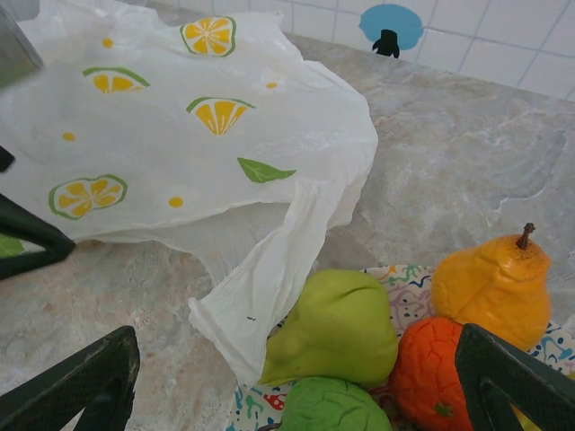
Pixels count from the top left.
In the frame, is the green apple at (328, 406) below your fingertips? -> yes
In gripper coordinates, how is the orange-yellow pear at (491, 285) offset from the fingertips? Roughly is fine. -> 11cm right, 5cm down, 9cm forward
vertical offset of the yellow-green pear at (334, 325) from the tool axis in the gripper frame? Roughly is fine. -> 6cm down
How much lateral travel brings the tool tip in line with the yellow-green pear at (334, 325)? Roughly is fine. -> 2cm right
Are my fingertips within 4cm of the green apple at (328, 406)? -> no
